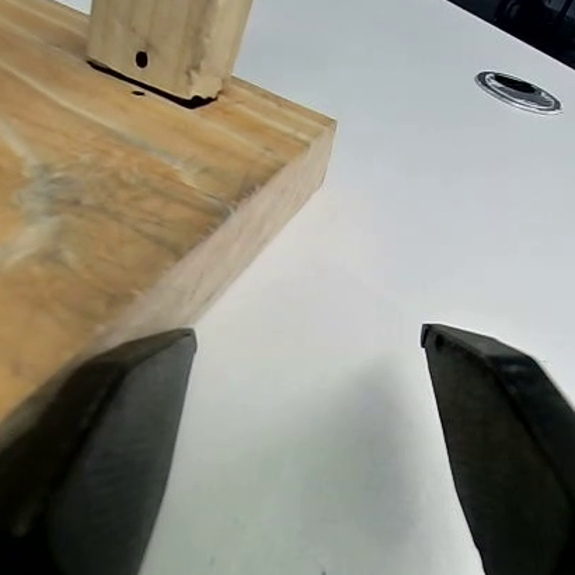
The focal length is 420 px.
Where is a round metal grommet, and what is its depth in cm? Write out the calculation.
Position in the image: (513, 91)
Edge pixels: (476, 79), (560, 107)
Size in the image = √((560 − 476)² + (107 − 79)²) = 89 px
Real size ≈ 6.5 cm
Distance from the camera = focal length × real size / size in the image = 420 × 6.5 / 89 = 30.7 cm
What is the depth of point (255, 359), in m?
0.119
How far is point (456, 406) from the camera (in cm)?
8.3
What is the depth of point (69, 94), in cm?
14.1
